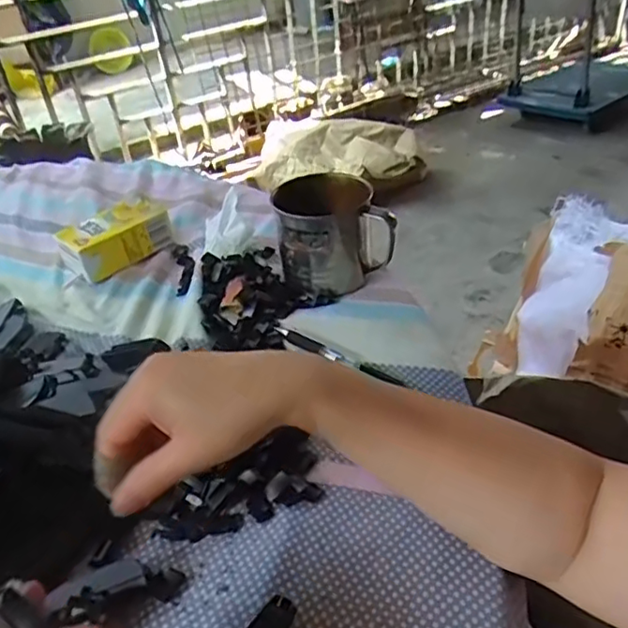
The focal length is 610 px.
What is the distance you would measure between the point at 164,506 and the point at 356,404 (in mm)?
160

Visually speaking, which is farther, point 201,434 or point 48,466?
point 48,466

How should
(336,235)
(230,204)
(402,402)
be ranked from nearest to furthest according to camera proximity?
(402,402) → (336,235) → (230,204)

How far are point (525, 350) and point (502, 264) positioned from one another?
97.6 cm

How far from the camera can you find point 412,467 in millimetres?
336

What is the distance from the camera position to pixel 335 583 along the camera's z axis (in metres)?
0.354

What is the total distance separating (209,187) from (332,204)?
0.259m

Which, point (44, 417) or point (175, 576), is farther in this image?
point (44, 417)

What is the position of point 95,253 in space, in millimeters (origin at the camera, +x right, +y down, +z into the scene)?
(-221, -61, 616)

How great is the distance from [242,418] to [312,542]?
117 mm

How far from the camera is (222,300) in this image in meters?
0.579

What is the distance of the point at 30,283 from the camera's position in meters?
0.652

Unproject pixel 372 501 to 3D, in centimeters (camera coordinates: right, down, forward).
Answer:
(3.8, 12.2, 39.7)

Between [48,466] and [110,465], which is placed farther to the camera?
[48,466]

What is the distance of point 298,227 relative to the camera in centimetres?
54.6

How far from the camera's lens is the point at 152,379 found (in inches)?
12.16

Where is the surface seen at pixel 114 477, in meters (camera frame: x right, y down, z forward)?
(-0.108, 0.089, 0.331)

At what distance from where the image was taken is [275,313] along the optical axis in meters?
0.565

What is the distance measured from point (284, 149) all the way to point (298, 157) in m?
0.066

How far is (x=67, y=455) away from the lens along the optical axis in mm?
398

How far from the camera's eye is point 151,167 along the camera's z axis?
2.860 feet

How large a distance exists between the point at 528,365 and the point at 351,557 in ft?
3.080

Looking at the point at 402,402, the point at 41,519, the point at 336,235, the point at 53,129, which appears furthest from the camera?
the point at 53,129
